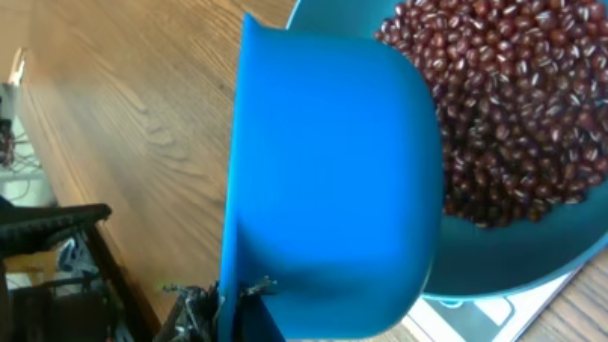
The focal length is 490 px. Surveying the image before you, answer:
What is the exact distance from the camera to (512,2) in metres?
0.228

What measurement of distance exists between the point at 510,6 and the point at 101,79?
1.763 ft

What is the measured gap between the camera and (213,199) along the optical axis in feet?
1.514

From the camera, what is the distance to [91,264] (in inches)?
23.02

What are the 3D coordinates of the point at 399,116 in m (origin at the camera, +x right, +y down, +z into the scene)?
(0.021, -0.013, 0.116)

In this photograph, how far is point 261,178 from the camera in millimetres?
102

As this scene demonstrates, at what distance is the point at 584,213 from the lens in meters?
0.213

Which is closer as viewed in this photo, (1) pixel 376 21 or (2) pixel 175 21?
(1) pixel 376 21

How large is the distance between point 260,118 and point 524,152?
16.3cm

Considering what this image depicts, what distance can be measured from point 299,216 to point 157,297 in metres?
0.477

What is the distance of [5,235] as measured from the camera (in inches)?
10.89

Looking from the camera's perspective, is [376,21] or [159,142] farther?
[159,142]

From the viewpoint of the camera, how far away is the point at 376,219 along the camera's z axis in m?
0.110

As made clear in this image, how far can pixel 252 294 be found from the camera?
3.47 inches

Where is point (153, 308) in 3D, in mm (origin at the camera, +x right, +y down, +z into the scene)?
(-170, 154, 542)

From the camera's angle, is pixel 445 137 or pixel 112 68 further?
pixel 112 68

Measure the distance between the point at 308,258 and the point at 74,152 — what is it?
678 mm

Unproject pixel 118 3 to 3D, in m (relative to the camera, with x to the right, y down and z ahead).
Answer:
(-0.237, -0.214, 0.587)

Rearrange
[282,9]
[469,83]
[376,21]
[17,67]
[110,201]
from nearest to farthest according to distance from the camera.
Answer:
[469,83], [376,21], [282,9], [110,201], [17,67]

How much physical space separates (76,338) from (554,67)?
20.43 inches

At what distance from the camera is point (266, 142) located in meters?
0.103

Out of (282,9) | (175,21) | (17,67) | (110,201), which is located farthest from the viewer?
(17,67)

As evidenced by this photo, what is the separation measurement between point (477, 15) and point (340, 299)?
0.576 feet
